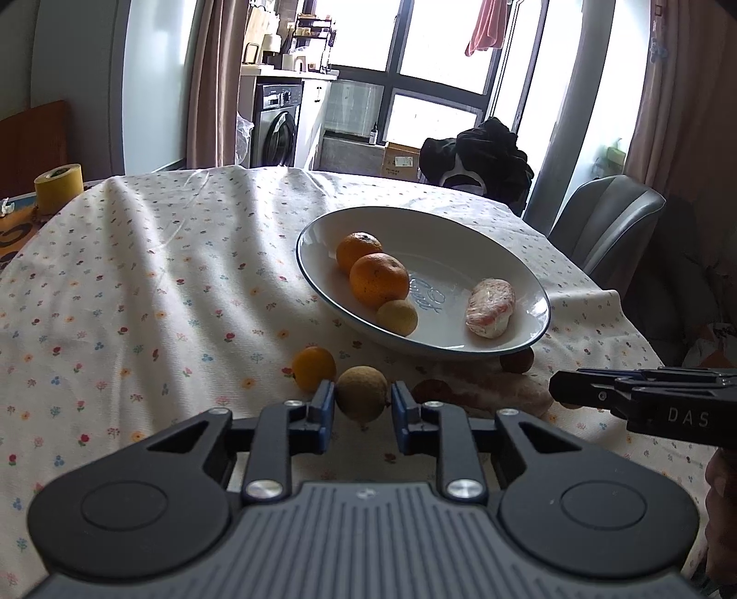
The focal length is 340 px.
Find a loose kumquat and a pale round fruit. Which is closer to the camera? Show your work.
Loose kumquat: at (314, 368), depth ~ 18.6 cm
Pale round fruit: at (397, 317), depth ~ 22.5 cm
Comparison: 18.6 < 22.5
Closer: loose kumquat
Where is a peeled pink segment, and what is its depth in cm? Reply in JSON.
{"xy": [489, 307], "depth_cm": 25.2}
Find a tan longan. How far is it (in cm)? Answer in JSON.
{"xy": [362, 392], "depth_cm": 13.4}
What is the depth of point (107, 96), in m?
0.60
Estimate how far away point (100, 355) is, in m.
0.17
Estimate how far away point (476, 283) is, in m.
0.31
